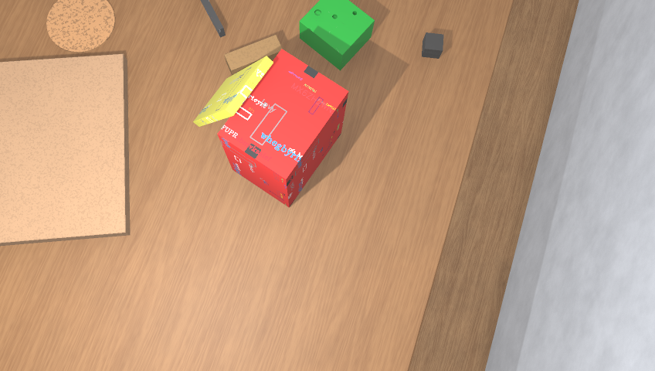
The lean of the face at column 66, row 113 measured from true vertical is 90 deg.
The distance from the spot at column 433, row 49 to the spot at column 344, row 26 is 5.1 inches.
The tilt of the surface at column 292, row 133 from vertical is 90 deg.
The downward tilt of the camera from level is 76 deg.
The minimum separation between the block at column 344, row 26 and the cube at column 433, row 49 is 3.0 inches.
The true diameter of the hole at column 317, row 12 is 0.4 inches.
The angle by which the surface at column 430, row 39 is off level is 0 deg.
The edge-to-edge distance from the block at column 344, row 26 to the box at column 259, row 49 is 1.3 inches.
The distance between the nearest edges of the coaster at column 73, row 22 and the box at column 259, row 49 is 6.7 inches.
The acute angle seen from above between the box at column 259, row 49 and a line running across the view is 24 deg.
